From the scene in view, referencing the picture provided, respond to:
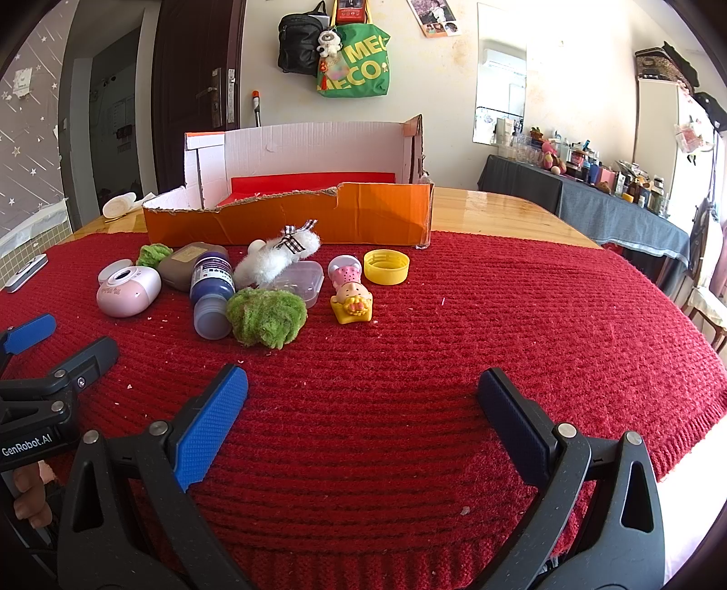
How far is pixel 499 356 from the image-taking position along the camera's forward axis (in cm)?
12.3

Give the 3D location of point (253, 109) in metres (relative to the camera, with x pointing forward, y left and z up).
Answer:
(1.139, 0.551, 0.918)

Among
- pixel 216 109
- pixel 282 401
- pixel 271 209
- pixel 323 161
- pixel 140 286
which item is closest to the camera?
pixel 282 401

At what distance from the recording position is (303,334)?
13.7cm

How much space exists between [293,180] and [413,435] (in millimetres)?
383

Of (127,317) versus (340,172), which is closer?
(127,317)

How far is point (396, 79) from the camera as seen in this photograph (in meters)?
1.071

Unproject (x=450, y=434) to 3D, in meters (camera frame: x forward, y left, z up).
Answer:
(0.090, -0.033, -0.053)

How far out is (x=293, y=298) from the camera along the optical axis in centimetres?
12.7

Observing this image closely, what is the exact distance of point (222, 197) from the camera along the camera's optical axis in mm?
372

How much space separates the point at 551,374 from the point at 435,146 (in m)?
1.410

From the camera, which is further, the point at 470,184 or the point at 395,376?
the point at 470,184

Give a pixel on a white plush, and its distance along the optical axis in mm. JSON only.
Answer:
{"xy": [277, 257], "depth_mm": 150}

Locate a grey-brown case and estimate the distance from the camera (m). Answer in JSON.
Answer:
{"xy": [182, 268], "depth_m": 0.160}

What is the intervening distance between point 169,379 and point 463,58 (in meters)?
1.599

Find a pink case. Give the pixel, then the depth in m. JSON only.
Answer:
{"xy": [128, 291], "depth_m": 0.130}

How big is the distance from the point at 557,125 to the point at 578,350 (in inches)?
65.89

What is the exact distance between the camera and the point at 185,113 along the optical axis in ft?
2.989

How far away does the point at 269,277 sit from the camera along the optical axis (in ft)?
0.476

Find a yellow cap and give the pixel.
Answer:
(386, 266)

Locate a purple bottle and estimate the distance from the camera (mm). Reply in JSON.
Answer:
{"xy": [210, 295], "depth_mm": 128}

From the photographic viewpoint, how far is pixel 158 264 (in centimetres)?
17.5

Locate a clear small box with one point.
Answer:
(302, 277)
